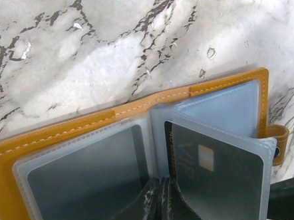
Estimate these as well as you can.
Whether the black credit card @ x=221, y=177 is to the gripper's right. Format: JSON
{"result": true}
